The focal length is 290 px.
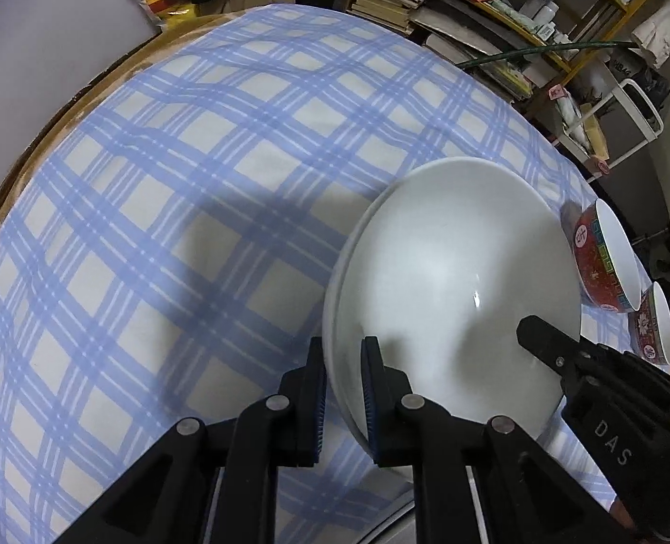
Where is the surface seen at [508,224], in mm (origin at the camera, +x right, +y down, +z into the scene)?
(88, -24, 130)

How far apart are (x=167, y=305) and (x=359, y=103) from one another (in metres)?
0.19

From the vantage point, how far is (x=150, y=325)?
125mm

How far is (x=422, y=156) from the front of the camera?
195 mm

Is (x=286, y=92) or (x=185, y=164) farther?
(x=286, y=92)

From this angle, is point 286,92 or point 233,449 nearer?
point 233,449

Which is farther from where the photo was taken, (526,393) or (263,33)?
(263,33)

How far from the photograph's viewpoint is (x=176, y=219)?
0.466 feet

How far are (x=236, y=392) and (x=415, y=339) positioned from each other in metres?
0.09

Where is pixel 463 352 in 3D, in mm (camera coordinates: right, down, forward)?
(72, 46, 149)

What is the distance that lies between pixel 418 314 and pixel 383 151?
0.11 m

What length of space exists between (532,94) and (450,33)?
0.35 m

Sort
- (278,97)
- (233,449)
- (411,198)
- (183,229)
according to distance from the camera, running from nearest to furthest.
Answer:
1. (233,449)
2. (411,198)
3. (183,229)
4. (278,97)

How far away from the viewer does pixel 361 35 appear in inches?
9.40

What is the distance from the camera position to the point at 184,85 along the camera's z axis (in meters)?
0.17

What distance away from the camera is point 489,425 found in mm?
64

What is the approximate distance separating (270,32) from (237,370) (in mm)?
310

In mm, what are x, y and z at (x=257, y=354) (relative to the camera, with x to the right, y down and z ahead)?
(-37, 39, 132)

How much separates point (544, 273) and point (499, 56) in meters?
0.78

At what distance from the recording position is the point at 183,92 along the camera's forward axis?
17.1 centimetres

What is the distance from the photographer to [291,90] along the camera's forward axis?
0.602ft

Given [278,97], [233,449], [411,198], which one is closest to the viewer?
[233,449]

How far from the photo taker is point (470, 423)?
70mm
